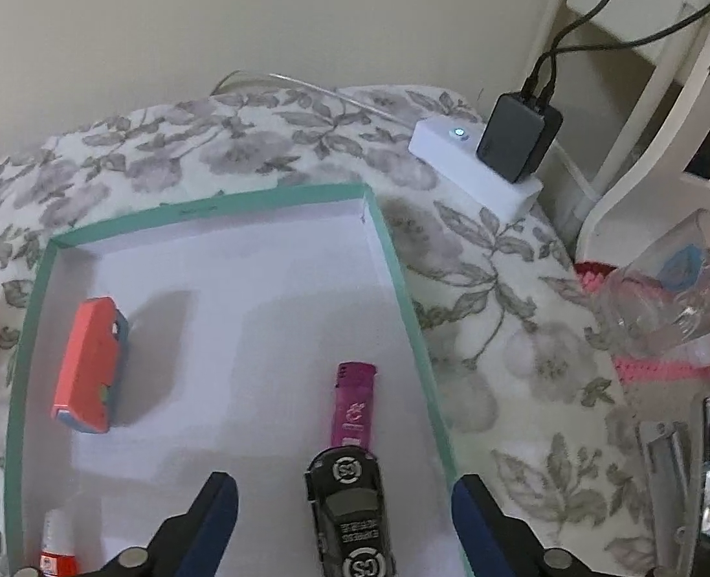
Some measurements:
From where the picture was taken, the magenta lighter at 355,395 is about 7.7 inches away.
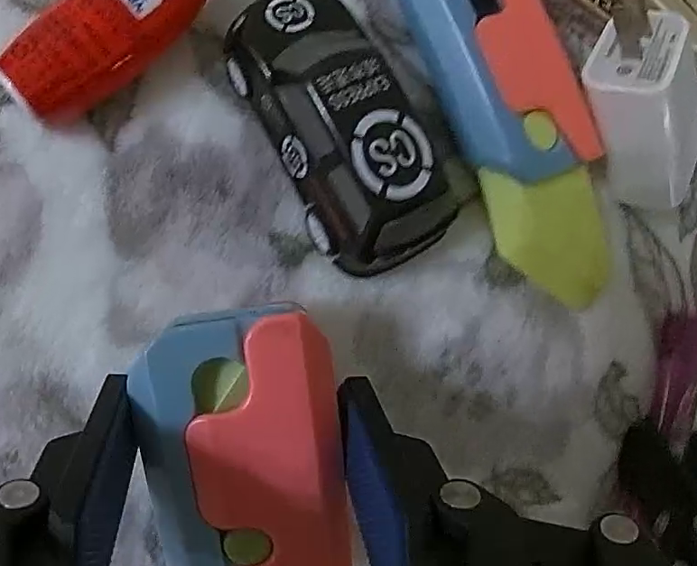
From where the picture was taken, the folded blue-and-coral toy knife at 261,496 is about 4.4 inches away.
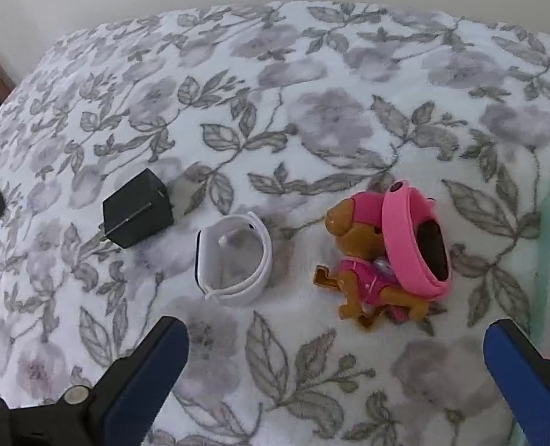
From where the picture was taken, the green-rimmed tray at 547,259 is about 6.1 inches away.
